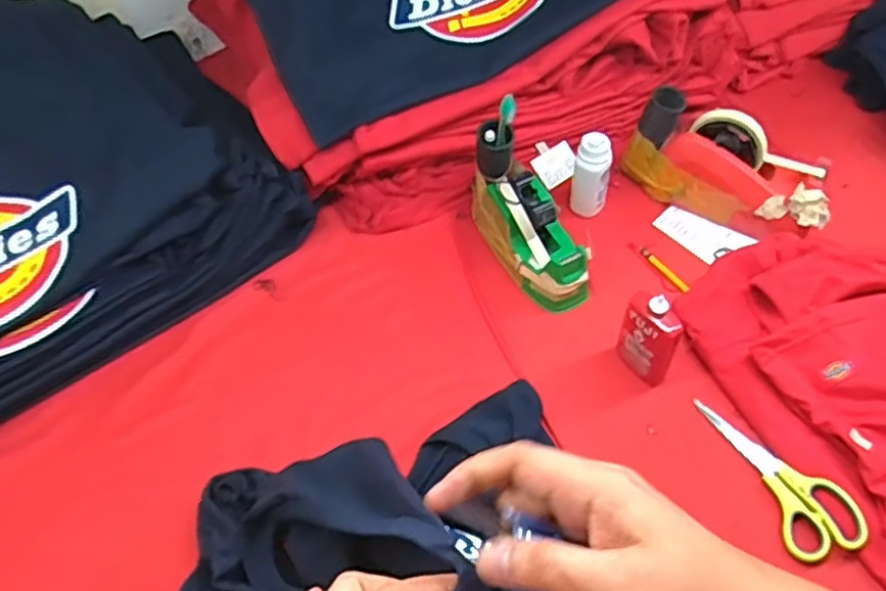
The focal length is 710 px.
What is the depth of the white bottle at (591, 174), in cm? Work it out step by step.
Endpoints: (598, 131), (584, 217)
Physical span ≈ 10.0 cm
Apparent span = √((598 - 584)² + (217 - 131)²) = 87 px
Depth = focal length × physical span / apparent span = 710 × 10.0 / 87 = 81.6 cm
